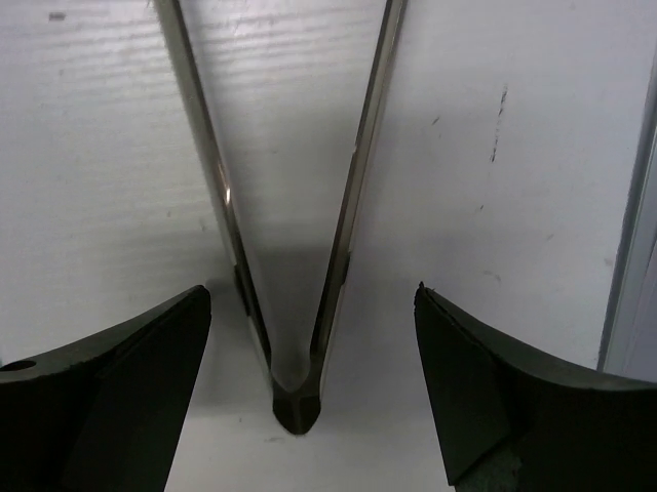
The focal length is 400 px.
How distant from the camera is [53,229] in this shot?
13.7 centimetres

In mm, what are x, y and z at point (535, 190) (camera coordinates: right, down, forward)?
(78, -23, 150)

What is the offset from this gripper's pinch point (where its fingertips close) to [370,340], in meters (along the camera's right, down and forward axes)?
(0.023, 0.020, 0.017)

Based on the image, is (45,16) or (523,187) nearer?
(45,16)

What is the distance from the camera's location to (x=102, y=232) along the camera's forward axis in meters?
0.139

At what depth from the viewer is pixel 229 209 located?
5.53 inches

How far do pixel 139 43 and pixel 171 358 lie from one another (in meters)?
0.094

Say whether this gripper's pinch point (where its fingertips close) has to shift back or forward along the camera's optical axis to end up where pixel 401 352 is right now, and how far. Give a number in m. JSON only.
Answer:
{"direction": "forward", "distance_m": 0.021}

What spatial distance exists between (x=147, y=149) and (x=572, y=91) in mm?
146

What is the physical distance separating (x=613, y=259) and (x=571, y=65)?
81mm

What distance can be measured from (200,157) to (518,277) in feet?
0.428

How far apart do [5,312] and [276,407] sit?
0.359ft

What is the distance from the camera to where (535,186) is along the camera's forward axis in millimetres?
149

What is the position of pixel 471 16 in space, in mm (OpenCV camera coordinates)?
(45, -75, 126)

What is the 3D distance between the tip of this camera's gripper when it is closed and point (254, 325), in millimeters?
27

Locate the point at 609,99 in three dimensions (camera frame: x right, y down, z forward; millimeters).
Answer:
(99, -54, 140)

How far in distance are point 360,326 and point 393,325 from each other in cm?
1.4

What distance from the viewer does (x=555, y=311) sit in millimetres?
171

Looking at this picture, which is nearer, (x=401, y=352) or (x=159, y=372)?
(x=159, y=372)

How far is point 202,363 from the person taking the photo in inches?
6.39

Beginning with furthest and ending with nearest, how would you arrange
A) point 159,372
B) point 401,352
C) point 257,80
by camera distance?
point 401,352
point 257,80
point 159,372

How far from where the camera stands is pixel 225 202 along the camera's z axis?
0.139m

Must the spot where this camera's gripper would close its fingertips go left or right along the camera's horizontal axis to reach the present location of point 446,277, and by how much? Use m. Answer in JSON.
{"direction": "right", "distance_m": 0.053}

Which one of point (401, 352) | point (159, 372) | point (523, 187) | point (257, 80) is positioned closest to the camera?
point (159, 372)

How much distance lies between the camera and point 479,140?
141 mm

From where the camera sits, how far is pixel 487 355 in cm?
8.5

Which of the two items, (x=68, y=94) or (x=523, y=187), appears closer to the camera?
(x=68, y=94)
